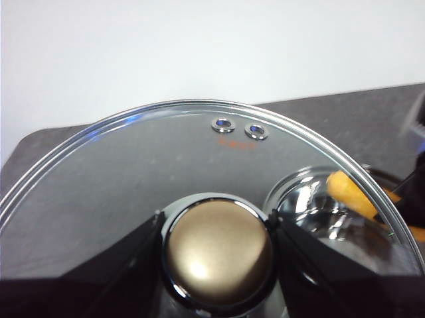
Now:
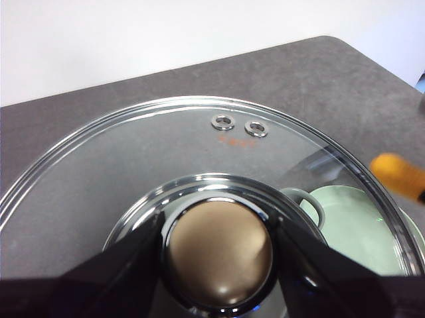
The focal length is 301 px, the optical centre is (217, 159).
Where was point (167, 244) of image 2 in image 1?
moved
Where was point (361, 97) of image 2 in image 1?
out of view
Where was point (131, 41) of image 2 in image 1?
[287, 67]
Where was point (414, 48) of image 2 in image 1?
out of view
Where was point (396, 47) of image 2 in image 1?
out of view
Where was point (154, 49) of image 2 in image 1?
[304, 74]
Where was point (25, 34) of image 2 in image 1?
[215, 59]
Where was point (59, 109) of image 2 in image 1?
hidden
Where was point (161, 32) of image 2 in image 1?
[312, 61]
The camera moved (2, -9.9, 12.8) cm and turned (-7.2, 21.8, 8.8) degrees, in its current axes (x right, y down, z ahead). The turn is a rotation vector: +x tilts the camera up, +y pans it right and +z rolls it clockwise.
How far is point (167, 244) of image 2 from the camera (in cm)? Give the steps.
In image 1: it moved, so can't triangulate
Depth by eye ≈ 10.5 cm
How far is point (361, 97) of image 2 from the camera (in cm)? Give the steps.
In image 1: out of view, so can't triangulate
Depth by eye ≈ 77.1 cm
